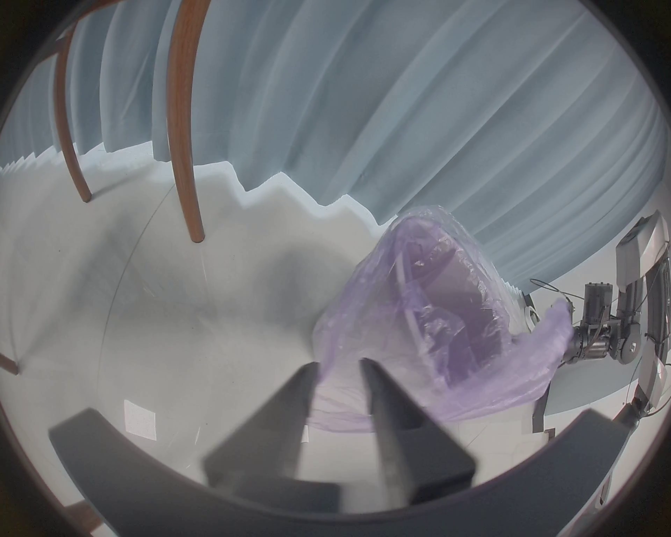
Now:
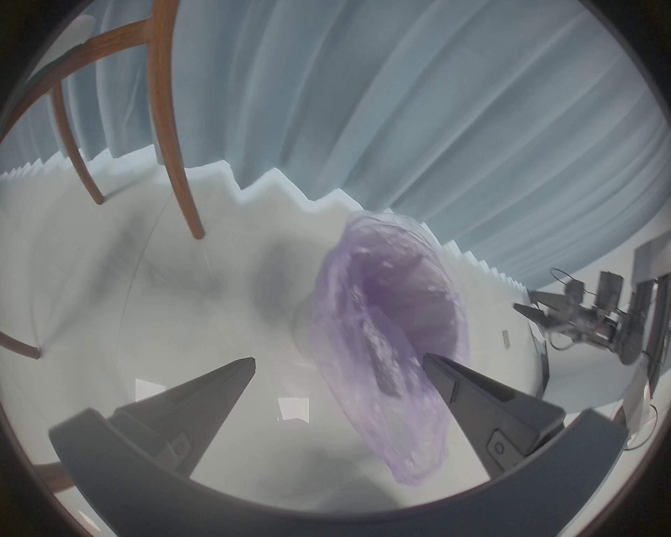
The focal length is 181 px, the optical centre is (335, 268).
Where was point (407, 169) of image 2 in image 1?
[419, 172]
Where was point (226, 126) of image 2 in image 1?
[232, 123]
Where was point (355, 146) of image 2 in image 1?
[369, 148]
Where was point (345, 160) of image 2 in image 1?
[357, 163]
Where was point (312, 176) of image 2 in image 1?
[323, 178]
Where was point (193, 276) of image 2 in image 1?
[190, 284]
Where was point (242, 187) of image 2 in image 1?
[247, 189]
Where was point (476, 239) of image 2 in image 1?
[480, 245]
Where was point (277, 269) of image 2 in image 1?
[288, 277]
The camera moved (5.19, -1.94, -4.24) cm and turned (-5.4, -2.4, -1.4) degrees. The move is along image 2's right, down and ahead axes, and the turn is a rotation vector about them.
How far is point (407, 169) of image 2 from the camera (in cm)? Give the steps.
Same point in image 1: (419, 172)
Lens distortion: too large to triangulate
Depth ~ 40.5 cm
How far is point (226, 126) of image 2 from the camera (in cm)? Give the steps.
Same point in image 1: (232, 123)
Lens distortion: too large to triangulate
Depth ~ 33.2 cm
